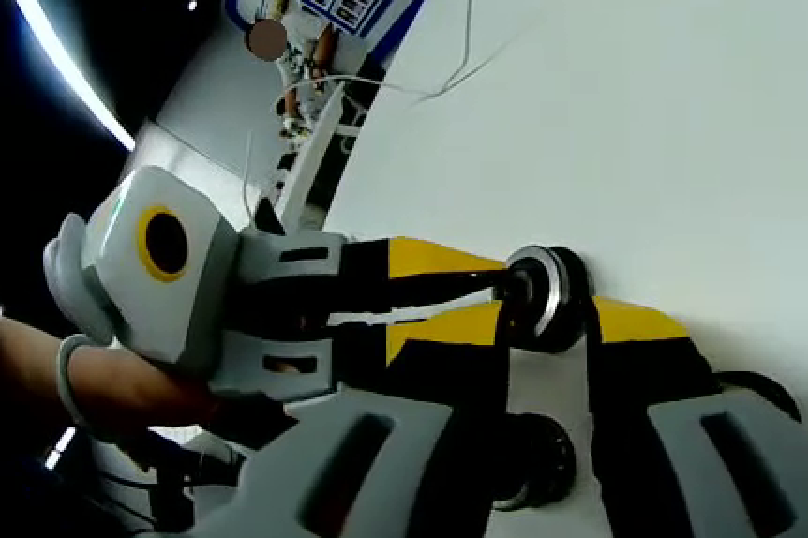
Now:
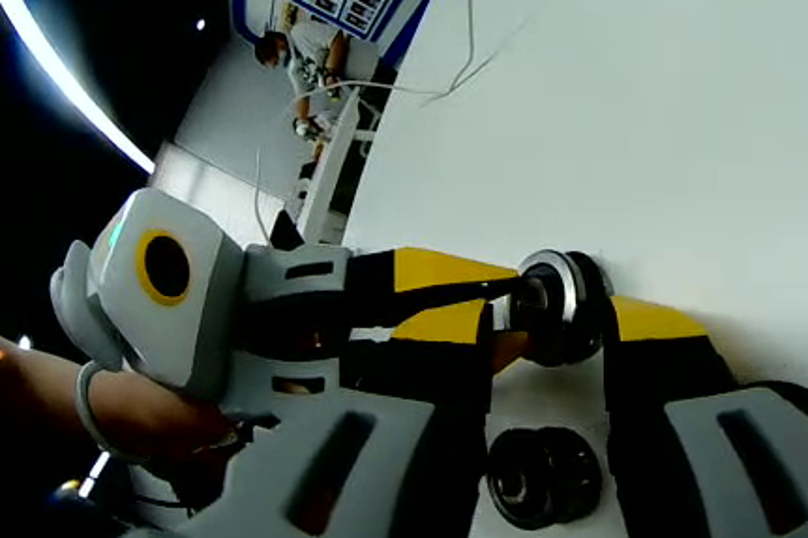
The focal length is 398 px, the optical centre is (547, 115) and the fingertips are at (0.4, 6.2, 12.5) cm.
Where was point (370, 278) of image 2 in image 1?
[364, 264]
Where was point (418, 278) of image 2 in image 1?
[412, 266]
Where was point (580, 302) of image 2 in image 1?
[564, 297]
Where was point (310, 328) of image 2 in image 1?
[302, 310]
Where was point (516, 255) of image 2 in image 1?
[504, 250]
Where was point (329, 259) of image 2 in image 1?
[324, 245]
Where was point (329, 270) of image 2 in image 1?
[323, 255]
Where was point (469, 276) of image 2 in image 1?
[459, 266]
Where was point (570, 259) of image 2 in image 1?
[556, 255]
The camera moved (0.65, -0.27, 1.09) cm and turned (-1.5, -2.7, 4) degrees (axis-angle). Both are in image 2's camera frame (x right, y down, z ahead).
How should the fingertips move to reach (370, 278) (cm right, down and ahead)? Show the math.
Match in image 1: (364, 264)
Lens distortion: too large to triangulate
Depth by eye ≈ 13.3 cm
Right of the camera ≈ -6.8 cm
Down from the camera ≈ 6.3 cm
From the fingertips = (right, down, depth) − fingertips = (-6.8, 6.3, 13.3) − (0.4, 6.2, 12.5) = (-7.2, 0.1, 0.8) cm
Is that point where the fingertips would close? no
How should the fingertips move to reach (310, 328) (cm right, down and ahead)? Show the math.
Match in image 1: (302, 310)
Lens distortion: too large to triangulate
Depth by eye ≈ 13.3 cm
Right of the camera ≈ -10.4 cm
Down from the camera ≈ 9.4 cm
From the fingertips = (right, down, depth) − fingertips = (-10.4, 9.4, 13.3) − (0.4, 6.2, 12.5) = (-10.8, 3.2, 0.8) cm
Is that point where the fingertips would close? no
